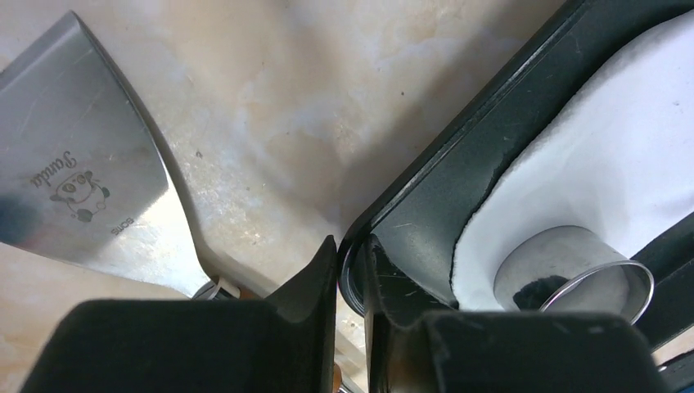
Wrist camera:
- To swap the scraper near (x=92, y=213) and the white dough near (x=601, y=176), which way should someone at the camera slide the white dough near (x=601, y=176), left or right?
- Left.
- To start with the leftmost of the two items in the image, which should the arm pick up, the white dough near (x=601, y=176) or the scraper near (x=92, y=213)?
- The scraper.
